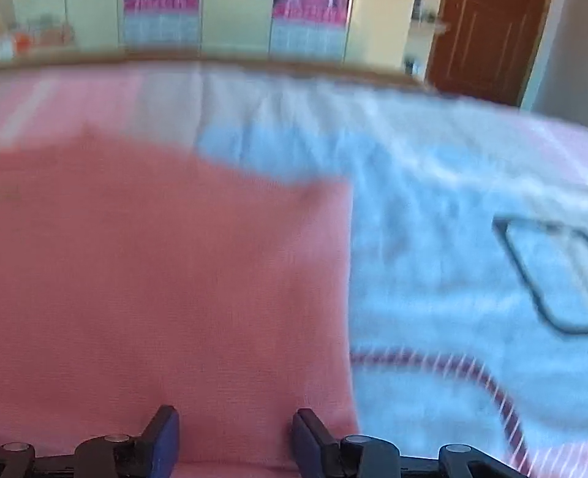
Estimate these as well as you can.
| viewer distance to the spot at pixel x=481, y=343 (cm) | 21 |
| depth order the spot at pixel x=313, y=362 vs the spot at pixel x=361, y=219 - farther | spot at pixel x=361, y=219 |
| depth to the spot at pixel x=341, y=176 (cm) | 32 |
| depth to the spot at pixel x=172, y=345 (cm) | 18 |
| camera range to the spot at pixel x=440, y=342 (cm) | 21 |
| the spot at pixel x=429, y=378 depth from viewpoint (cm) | 19 |
